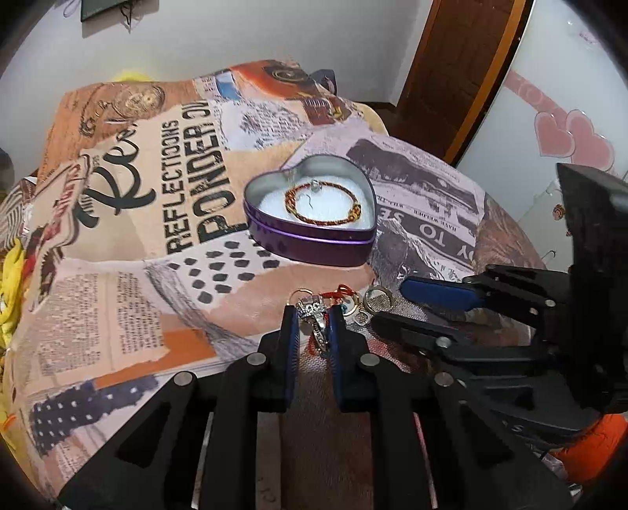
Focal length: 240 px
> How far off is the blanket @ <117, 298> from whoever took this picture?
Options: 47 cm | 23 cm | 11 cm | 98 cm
11 cm
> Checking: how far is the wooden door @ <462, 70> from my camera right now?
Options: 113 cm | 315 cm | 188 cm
113 cm
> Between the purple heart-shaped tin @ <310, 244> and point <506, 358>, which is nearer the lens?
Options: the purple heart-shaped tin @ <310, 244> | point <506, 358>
point <506, 358>
